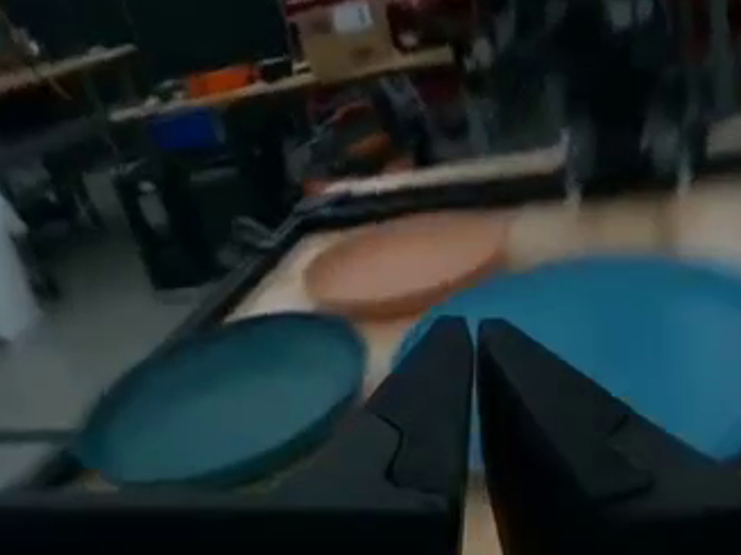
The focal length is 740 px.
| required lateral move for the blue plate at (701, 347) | right |
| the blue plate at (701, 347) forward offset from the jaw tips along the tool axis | 32.5 cm |
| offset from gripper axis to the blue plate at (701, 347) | right: 17.3 cm, down: 17.8 cm |
